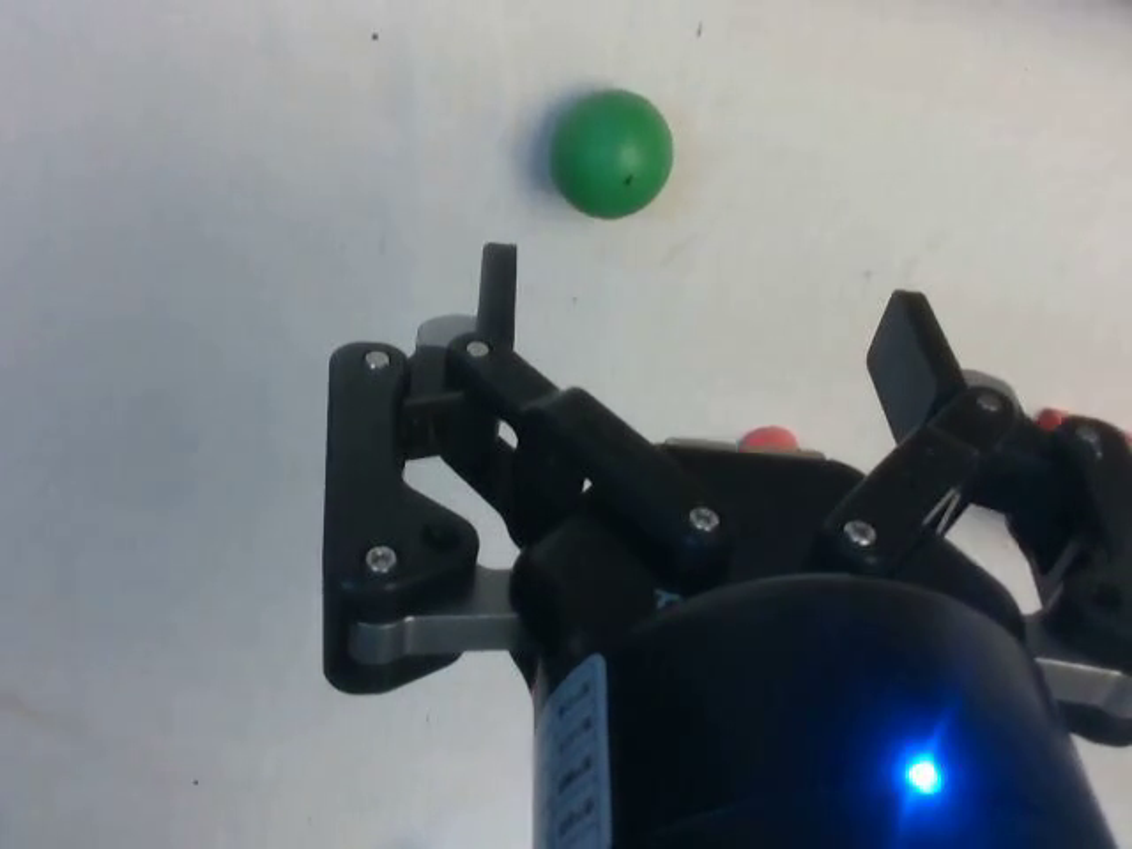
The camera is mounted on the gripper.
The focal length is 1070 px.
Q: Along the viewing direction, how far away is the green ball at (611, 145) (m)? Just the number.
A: 0.368
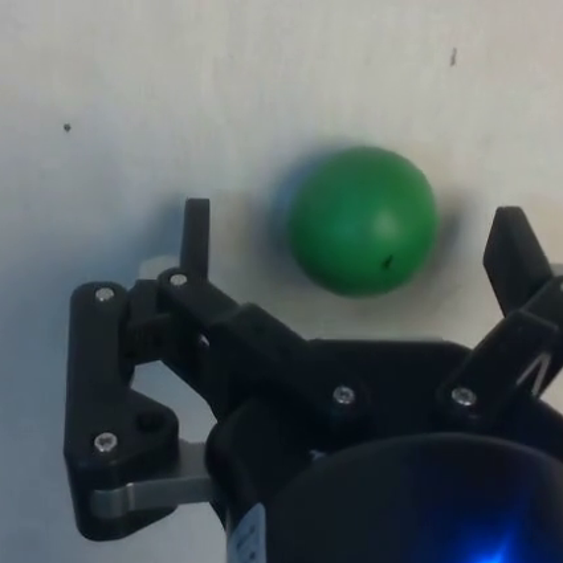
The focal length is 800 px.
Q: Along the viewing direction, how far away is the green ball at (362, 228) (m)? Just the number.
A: 0.222
